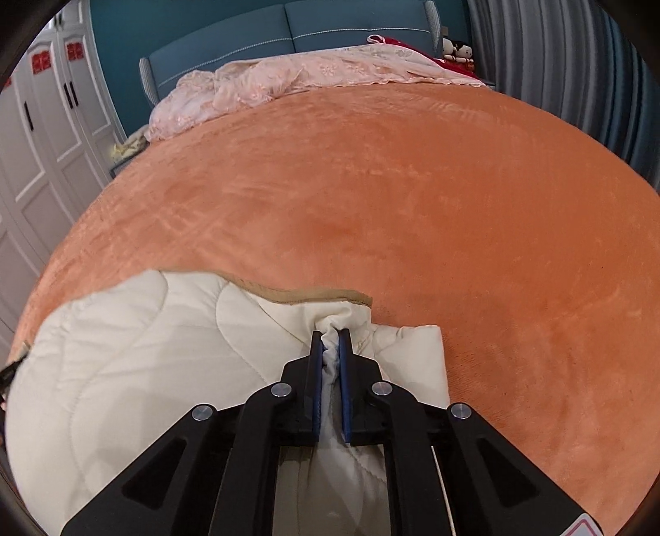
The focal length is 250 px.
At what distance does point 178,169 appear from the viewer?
18.11 inches

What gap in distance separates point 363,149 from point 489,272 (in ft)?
0.840

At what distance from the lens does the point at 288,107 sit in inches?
26.85

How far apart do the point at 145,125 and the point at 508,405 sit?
7.100 ft

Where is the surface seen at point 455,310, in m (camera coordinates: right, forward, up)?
(0.076, 0.145, -0.021)

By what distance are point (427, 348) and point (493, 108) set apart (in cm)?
79.8

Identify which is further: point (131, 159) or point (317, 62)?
point (131, 159)

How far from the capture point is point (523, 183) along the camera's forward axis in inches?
9.13

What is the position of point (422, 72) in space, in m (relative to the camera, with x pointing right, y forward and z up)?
(0.432, 0.877, 0.982)

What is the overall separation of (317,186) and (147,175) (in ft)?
1.931

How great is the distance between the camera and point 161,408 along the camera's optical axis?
0.106 meters

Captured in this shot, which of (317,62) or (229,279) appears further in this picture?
(317,62)

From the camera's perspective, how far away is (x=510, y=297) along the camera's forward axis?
0.464 ft

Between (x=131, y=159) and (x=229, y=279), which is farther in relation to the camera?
(x=131, y=159)

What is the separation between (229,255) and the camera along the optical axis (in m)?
0.219

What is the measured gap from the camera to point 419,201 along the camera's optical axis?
226 mm

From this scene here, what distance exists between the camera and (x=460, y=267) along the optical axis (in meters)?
0.166
